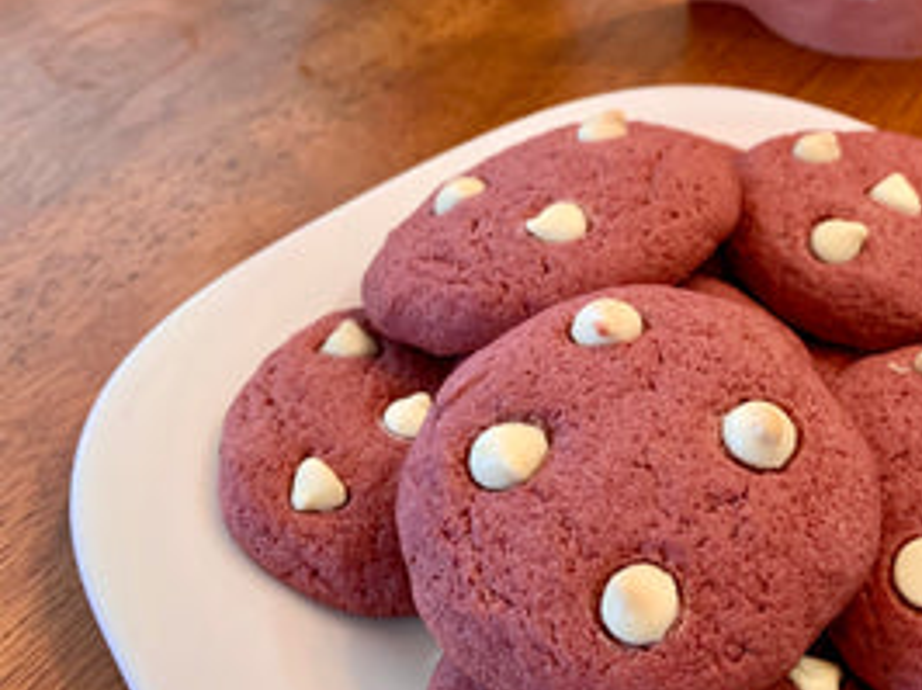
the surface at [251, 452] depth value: 334 mm
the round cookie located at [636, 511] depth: 295 mm
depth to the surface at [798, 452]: 304 mm
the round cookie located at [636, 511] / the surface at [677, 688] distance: 30 mm
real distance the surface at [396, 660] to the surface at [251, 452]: 50 mm
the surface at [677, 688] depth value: 285 mm
